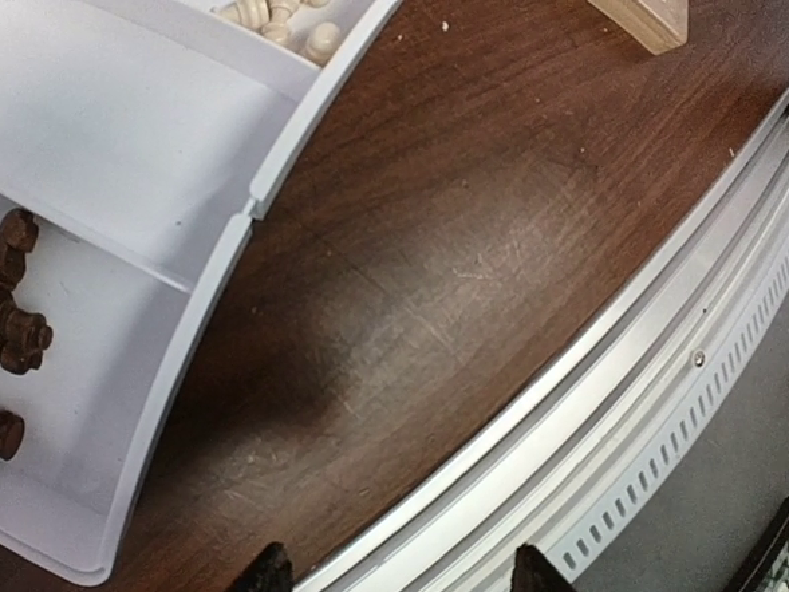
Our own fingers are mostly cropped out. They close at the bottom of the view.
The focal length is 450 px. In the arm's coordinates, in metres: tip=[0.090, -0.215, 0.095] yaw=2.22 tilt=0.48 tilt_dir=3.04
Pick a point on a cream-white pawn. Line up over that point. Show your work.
Cream-white pawn: pixel (324, 39)
Where the gripper would land: (330, 450)
Gap right in the image ≈ -0.010 m
Gap up in the image ≈ 0.148 m
Image right, in the arm's axes = (cos(yaw), sin(yaw)) = (cos(2.22), sin(2.22)) = (-0.605, 0.797)
Image up, in the arm's axes = (-sin(yaw), cos(yaw)) = (-0.797, -0.605)
Move = gap right * image right + gap up * image up = -0.010 * (-0.605, 0.797) + 0.148 * (-0.797, -0.605) = (-0.112, -0.098) m
New position = tip + move = (0.090, -0.215) + (-0.112, -0.098) = (-0.022, -0.313) m
Distance to move = sqrt((-0.112)^2 + (-0.098)^2) = 0.149 m
Lined up to begin with (within 0.02 m)? 0.149 >= 0.02, so no
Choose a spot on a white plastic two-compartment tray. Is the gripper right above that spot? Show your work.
White plastic two-compartment tray: pixel (146, 123)
Where the gripper would land: (330, 450)
Gap right in the image ≈ -0.071 m
Gap up in the image ≈ 0.126 m
Image right, in the arm's axes = (cos(yaw), sin(yaw)) = (cos(2.22), sin(2.22)) = (-0.605, 0.797)
Image up, in the arm's axes = (-sin(yaw), cos(yaw)) = (-0.797, -0.605)
Move = gap right * image right + gap up * image up = -0.071 * (-0.605, 0.797) + 0.126 * (-0.797, -0.605) = (-0.057, -0.133) m
New position = tip + move = (0.090, -0.215) + (-0.057, -0.133) = (0.033, -0.348) m
Distance to move = sqrt((-0.057)^2 + (-0.133)^2) = 0.145 m
Lined up (within 0.02 m)? 0.145 >= 0.02, so no
